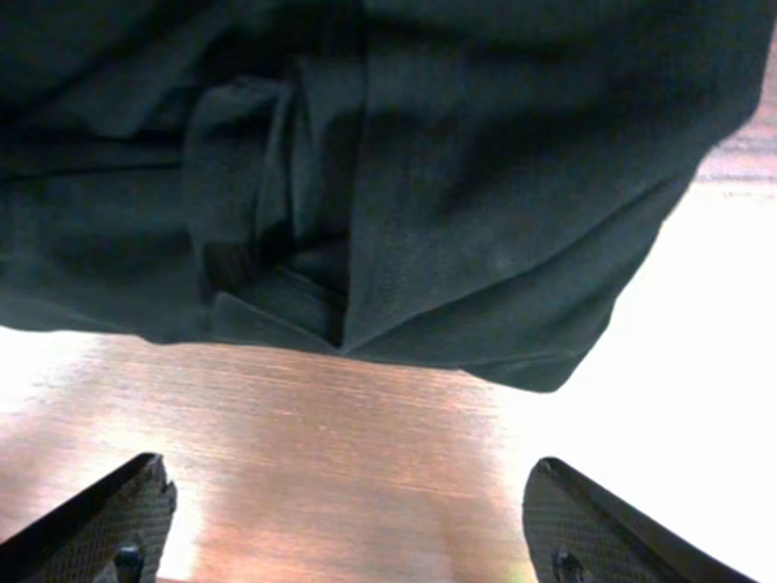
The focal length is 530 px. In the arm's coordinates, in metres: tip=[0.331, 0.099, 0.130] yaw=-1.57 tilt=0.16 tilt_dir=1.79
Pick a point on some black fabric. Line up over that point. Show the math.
Black fabric: pixel (368, 178)
Spot straight below the gripper: (387, 282)
Offset right in the image: about -0.008 m
Offset up in the image: about 0.032 m
Image right, in the arm's axes = (cos(yaw), sin(yaw)) = (cos(-1.57), sin(-1.57)) = (0.001, -1.000)
Image up, in the arm's axes = (-sin(yaw), cos(yaw)) = (1.000, 0.001)
Move = offset right * image right + offset up * image up = -0.008 * (0.001, -1.000) + 0.032 * (1.000, 0.001) = (0.032, 0.008) m
Goal = tip + move = (0.331, 0.099) + (0.032, 0.008) = (0.363, 0.107) m
Distance to move = sqrt(0.032^2 + 0.008^2) = 0.033 m
Already lined up (within 0.02 m)? 0.033 >= 0.02, so no
